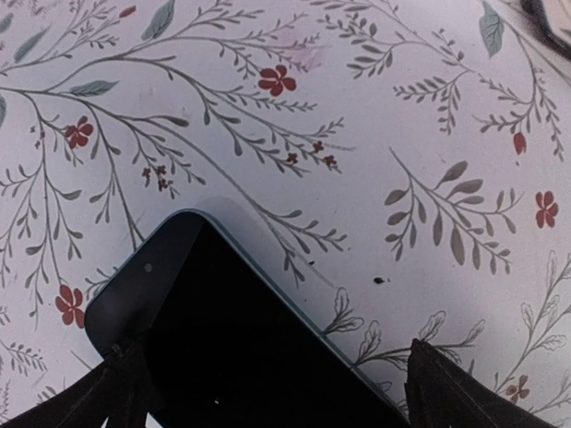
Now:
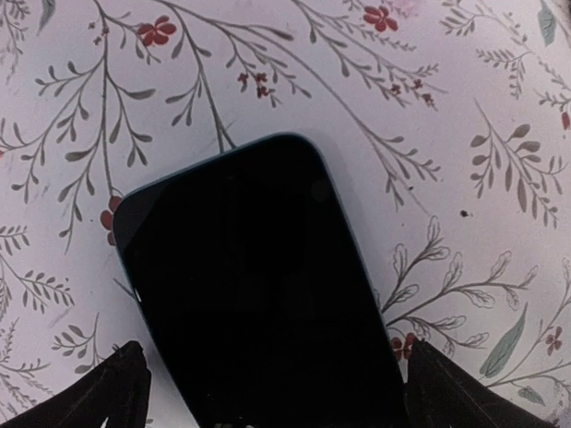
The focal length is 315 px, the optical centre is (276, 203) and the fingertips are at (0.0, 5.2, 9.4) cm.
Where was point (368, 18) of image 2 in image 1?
[263, 84]
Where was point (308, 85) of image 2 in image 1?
[202, 171]
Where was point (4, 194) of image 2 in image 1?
out of view
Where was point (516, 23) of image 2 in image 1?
[448, 40]
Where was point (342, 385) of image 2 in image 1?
out of view
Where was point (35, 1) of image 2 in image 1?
out of view
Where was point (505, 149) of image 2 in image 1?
[432, 198]
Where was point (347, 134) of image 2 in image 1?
[240, 217]
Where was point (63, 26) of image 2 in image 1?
[13, 129]
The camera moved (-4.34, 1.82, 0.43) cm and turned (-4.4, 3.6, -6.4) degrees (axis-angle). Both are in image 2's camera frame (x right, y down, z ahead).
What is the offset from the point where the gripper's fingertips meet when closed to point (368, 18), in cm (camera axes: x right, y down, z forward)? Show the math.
Same point in image 1: (263, 84)
Lens distortion: too large to triangulate
Depth: about 10.9 cm
Right of the camera: about 3.7 cm
Down from the camera: about -7.5 cm
From the fingertips = (right, down, depth) - fingertips = (3.7, -7.5, 10.9) - (0.0, 5.2, 9.4) = (3.7, -12.7, 1.5) cm
If I closed now, would that point be between the fingertips? no
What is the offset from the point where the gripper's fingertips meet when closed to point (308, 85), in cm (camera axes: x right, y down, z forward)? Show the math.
Same point in image 1: (202, 171)
Lens distortion: small
With the camera's turn undone = (202, 171) rotated by (4.4, -3.6, 6.4) degrees = (185, 136)
Shift in x = 185 - 308 = -123 px
Pixels from centre = 185 - 276 = -91 px
Depth = (focal length * move right - pixels from centre * move ahead) / shift = (315 * (-4.34) - (-91) * 0.43) / (-123) = (-1367.1 - (-39.13)) / (-123) = -1327.97 / (-123) = 10.8 cm
Right of the camera: about 1.2 cm
Down from the camera: about -4.3 cm
From the fingertips = (right, down, depth) - fingertips = (1.2, -4.3, 10.8) - (0.0, 5.2, 9.4) = (1.2, -9.5, 1.4) cm
If I closed now, would that point be between the fingertips? no
